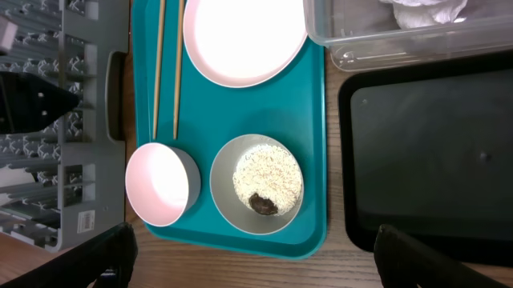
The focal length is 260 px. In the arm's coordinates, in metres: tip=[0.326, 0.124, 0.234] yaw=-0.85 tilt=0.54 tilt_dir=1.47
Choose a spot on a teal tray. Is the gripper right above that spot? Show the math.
Teal tray: pixel (275, 109)
Where the gripper would land: (329, 165)
Offset right in the image ≈ -0.071 m
Offset up in the image ≈ 0.069 m
Image right, in the arm's axes = (cos(yaw), sin(yaw)) = (cos(-0.85), sin(-0.85)) = (0.660, -0.751)
Image up, in the arm's axes = (-sin(yaw), cos(yaw)) = (0.751, 0.660)
Move = offset right * image right + offset up * image up = -0.071 * (0.660, -0.751) + 0.069 * (0.751, 0.660) = (0.005, 0.099) m
Target = tip + move = (0.326, 0.124) + (0.005, 0.099) = (0.331, 0.223) m
Length of the move = sqrt(0.005^2 + 0.099^2) = 0.099 m
Lined up (within 0.02 m)? 0.099 >= 0.02, so no
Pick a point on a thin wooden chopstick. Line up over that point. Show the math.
Thin wooden chopstick: pixel (180, 32)
Where the gripper would land: (329, 165)
Offset right in the image ≈ -0.223 m
Offset up in the image ≈ 0.190 m
Image right, in the arm's axes = (cos(yaw), sin(yaw)) = (cos(-0.85), sin(-0.85)) = (0.660, -0.751)
Image up, in the arm's axes = (-sin(yaw), cos(yaw)) = (0.751, 0.660)
Move = offset right * image right + offset up * image up = -0.223 * (0.660, -0.751) + 0.190 * (0.751, 0.660) = (-0.004, 0.293) m
Target = tip + move = (0.326, 0.124) + (-0.004, 0.293) = (0.322, 0.417) m
Length of the move = sqrt((-0.004)^2 + 0.293^2) = 0.293 m
Lined up already (within 0.02 m)? 0.293 >= 0.02, so no
